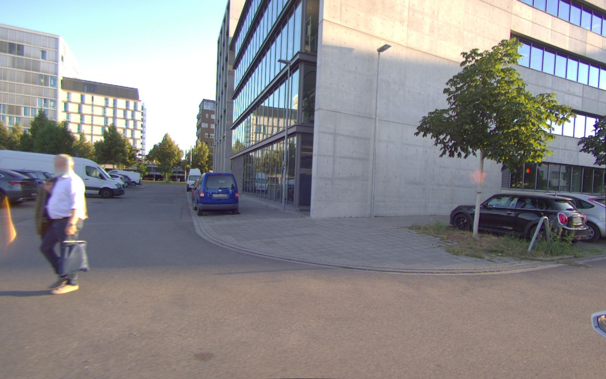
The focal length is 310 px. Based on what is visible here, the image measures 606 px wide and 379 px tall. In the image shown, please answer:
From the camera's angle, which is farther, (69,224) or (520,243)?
(520,243)

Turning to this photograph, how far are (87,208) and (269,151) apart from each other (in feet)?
51.9

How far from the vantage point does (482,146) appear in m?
8.58

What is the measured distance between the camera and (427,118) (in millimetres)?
9866

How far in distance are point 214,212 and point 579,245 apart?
12.5m

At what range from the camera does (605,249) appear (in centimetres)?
826

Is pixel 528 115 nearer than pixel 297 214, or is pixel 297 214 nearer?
pixel 528 115

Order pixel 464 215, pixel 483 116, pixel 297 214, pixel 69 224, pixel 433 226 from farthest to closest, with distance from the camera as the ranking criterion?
pixel 297 214, pixel 464 215, pixel 433 226, pixel 483 116, pixel 69 224

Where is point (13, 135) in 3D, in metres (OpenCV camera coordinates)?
(-57.13, -10.54, 60.80)

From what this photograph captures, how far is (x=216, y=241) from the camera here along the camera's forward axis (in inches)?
301

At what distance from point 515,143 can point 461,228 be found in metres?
2.82

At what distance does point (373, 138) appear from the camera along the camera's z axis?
44.6ft

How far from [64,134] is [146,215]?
30112 millimetres

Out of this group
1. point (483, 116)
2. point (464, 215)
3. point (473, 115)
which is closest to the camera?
point (473, 115)

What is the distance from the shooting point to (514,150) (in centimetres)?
951

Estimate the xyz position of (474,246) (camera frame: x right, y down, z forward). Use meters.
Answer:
(4.22, 1.32, 7.75)

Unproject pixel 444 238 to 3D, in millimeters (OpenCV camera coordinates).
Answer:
(3843, 1247, 8571)

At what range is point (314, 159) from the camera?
499 inches

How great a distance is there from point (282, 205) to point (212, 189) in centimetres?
388

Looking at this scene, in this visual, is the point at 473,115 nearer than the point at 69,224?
No

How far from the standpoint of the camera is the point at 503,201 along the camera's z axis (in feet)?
36.5

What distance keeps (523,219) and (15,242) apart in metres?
13.1

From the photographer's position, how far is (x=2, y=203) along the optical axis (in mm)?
13093
